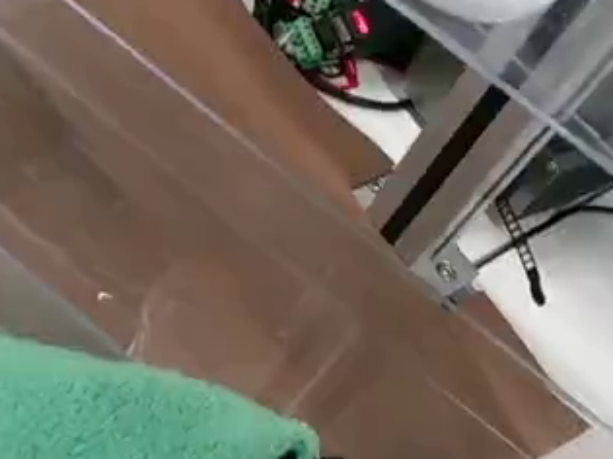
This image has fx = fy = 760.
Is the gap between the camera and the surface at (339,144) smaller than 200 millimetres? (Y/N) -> N
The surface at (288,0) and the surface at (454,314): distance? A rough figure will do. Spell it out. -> two hundred twenty-nine millimetres
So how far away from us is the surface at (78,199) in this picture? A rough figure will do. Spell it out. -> three hundred forty millimetres
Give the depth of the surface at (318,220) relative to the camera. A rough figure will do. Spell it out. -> three hundred eighty-five millimetres
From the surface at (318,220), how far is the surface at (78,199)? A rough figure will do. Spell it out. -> one hundred sixteen millimetres
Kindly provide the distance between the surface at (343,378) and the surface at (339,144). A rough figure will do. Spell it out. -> one hundred forty-four millimetres
